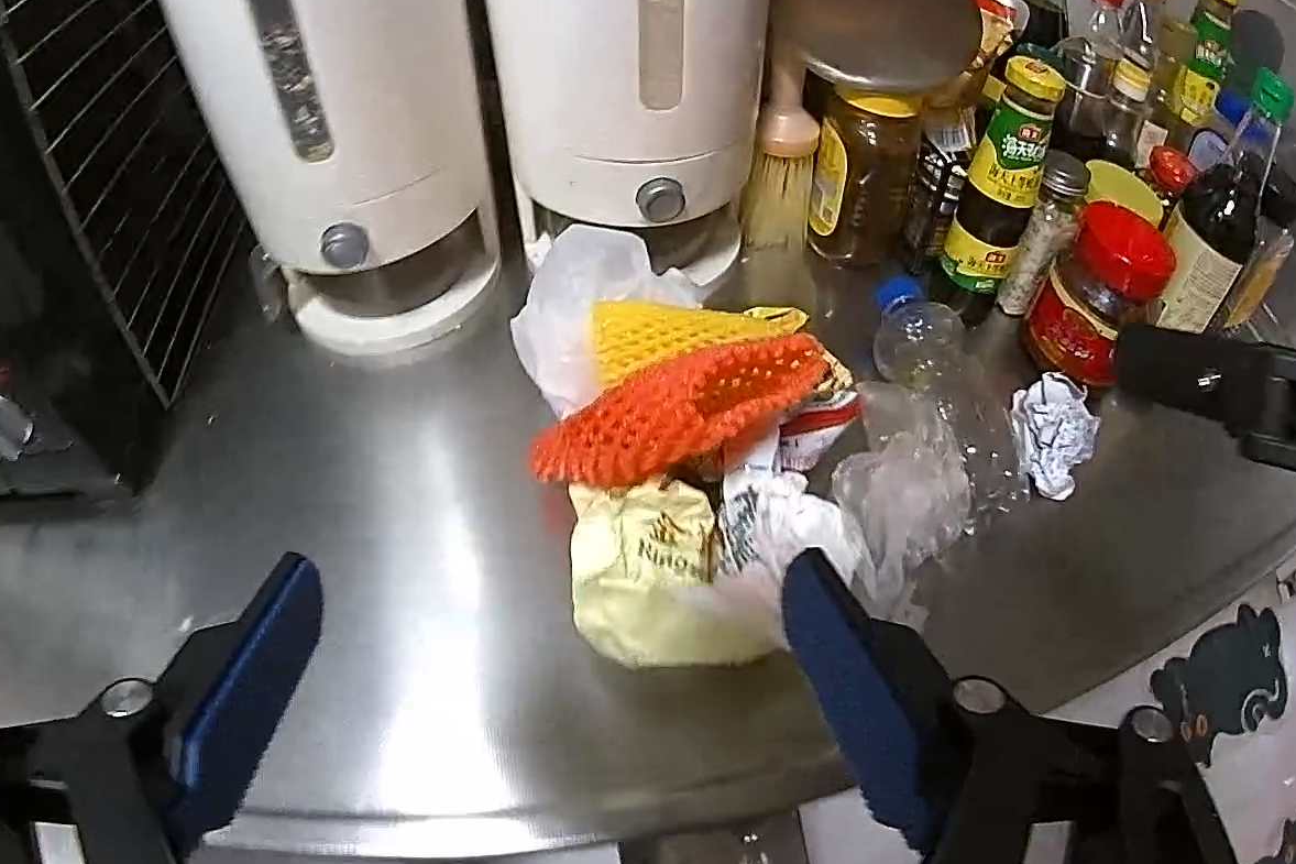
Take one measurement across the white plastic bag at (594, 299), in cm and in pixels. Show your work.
True size ≈ 8.5 cm
Edges: (522, 363), (647, 254)
Size in the image = √((647 − 522)² + (363 − 254)²) = 166 px
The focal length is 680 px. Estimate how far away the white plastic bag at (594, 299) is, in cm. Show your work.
Depth = focal length × true size ÷ size in the image = 680 × 8.5 ÷ 166 = 34.8 cm
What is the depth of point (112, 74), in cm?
30.6
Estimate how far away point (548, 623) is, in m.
0.304
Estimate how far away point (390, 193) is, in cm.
34.4
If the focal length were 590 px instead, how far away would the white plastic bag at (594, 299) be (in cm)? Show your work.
Depth = focal length × true size ÷ size in the image = 590 × 8.5 ÷ 166 = 30.2 cm
